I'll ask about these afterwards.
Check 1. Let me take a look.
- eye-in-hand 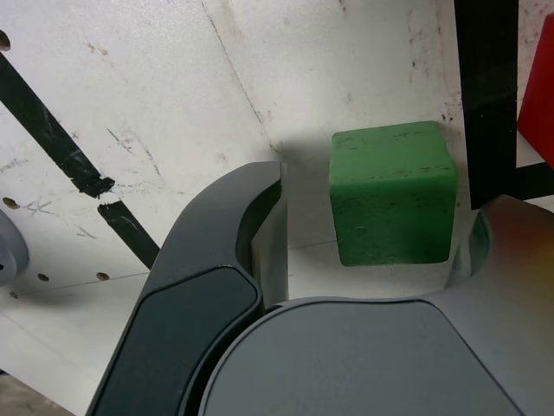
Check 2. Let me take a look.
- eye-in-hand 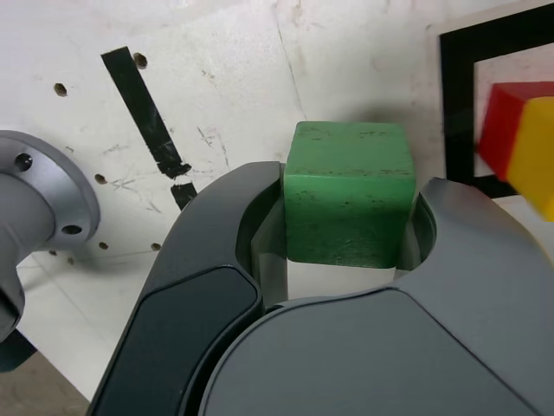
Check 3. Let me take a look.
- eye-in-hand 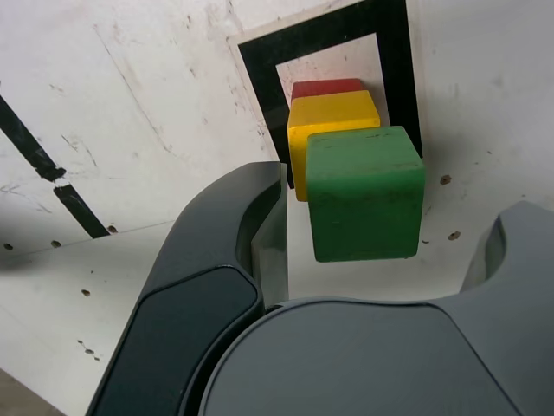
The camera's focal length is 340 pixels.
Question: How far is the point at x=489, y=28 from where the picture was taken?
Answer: ~7.3 inches

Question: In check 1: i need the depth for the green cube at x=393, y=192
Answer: ~4.3 inches

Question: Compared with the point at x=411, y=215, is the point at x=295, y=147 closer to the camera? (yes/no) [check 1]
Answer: no

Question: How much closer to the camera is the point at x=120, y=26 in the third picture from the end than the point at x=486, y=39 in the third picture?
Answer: 2.4 inches

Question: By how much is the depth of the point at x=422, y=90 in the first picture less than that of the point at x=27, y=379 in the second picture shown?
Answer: 74.6 inches

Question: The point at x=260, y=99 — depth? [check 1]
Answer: ~5.4 inches

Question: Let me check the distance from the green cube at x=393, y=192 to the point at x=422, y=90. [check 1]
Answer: ~1.8 inches

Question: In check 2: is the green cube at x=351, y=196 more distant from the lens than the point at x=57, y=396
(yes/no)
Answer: no

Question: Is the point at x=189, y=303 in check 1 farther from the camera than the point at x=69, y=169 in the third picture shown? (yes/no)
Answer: no

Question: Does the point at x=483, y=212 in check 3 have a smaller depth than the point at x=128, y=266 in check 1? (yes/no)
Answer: no

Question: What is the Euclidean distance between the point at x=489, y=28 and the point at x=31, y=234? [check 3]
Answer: ~15.3 inches

